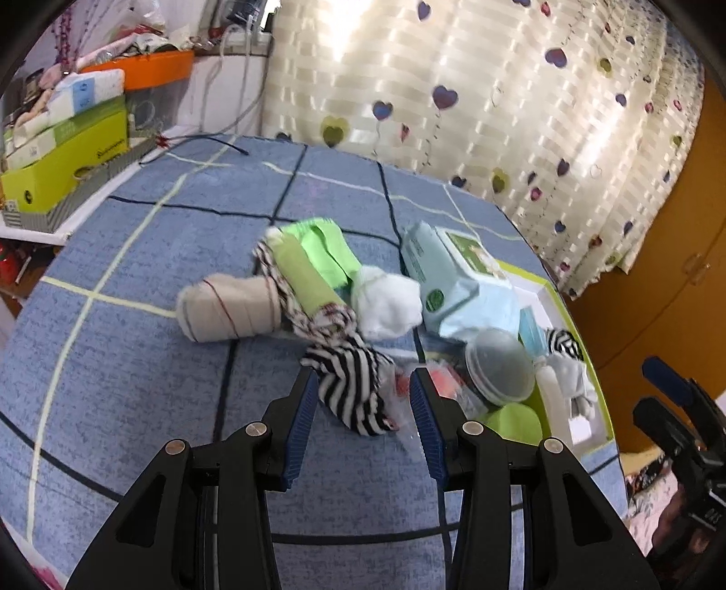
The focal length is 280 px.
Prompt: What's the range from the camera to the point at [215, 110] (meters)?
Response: About 0.509 meters

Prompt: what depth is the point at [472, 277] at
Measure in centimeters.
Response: About 23.9 centimeters

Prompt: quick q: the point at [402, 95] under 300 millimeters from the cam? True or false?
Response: False

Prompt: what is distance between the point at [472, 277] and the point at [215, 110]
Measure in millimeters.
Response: About 717 millimeters

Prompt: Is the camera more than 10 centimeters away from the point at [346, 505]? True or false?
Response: True

